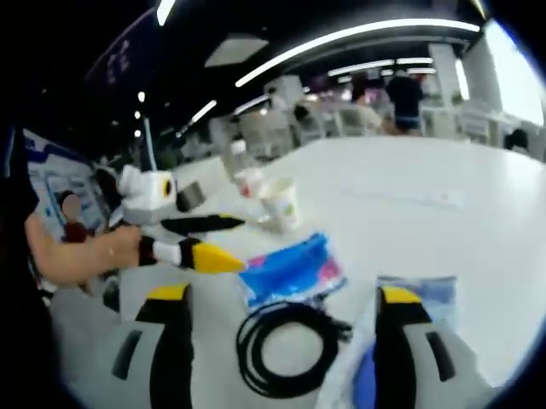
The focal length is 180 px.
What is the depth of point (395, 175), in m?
0.390
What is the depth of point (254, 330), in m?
0.174
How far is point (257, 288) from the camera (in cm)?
21.7
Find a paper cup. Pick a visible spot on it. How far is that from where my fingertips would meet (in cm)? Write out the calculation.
Where the fingertips would meet: pixel (295, 281), depth: about 12.8 cm
Paper cup: pixel (285, 208), depth: about 31.2 cm
Forward = object depth - fingertip depth = 31.2 - 12.8 = 18.4 cm
Right of the fingertips: about -0.3 cm
Down from the fingertips: about -5.4 cm
Total distance = sqrt(forward^2 + right^2 + down^2) = sqrt(18.4^2 + (-0.3)^2 + (-5.4)^2) = 19.2 cm
